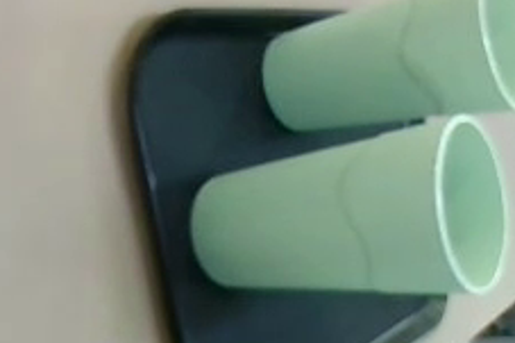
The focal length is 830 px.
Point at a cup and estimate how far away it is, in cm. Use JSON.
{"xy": [398, 210], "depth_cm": 36.8}
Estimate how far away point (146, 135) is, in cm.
43.3
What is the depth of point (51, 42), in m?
0.397
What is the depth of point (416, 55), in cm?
44.6
